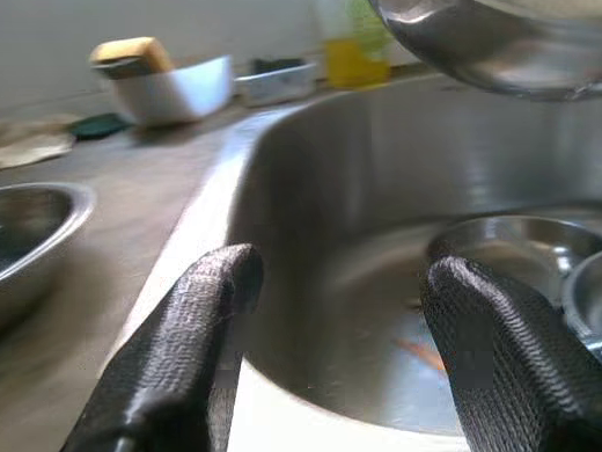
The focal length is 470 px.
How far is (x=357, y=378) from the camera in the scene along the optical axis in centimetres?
39.8

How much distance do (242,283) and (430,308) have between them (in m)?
0.045

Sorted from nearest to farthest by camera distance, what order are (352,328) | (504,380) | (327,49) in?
(504,380) < (352,328) < (327,49)

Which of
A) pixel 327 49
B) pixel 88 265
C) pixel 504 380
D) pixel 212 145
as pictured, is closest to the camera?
pixel 504 380

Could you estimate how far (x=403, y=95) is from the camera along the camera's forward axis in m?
0.508

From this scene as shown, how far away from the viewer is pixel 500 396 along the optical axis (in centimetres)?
6.9

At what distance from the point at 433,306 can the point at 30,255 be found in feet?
0.516

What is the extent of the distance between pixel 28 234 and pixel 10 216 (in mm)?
19

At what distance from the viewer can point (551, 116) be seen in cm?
49.8

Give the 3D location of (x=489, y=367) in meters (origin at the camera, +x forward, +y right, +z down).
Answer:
(0.073, 0.030, 0.022)

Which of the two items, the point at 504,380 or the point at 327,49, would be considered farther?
the point at 327,49

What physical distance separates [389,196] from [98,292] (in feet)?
1.255

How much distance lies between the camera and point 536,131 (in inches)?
20.08

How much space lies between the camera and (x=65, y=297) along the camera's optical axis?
0.211 m

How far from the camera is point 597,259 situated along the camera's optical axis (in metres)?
0.358

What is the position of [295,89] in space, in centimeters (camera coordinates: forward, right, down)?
(49.5, -0.5, -14.4)

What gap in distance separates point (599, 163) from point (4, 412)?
0.559 meters

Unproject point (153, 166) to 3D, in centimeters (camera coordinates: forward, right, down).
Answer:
(38.3, -11.9, -4.9)

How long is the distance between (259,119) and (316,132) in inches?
2.39

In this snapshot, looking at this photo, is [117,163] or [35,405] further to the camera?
[117,163]

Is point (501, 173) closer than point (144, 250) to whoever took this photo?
No

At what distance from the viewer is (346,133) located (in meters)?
0.500

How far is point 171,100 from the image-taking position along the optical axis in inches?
18.50
